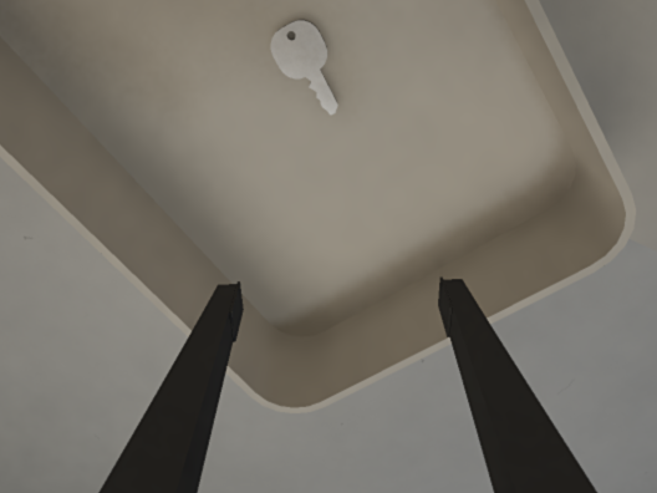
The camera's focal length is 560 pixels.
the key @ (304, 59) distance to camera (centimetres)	25.5
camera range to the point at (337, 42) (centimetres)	25.4
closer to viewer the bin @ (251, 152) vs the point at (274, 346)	bin @ (251, 152)
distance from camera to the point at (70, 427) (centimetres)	39.3
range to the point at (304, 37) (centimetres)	25.0
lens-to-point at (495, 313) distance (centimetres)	25.8
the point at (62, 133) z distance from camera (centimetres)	26.0
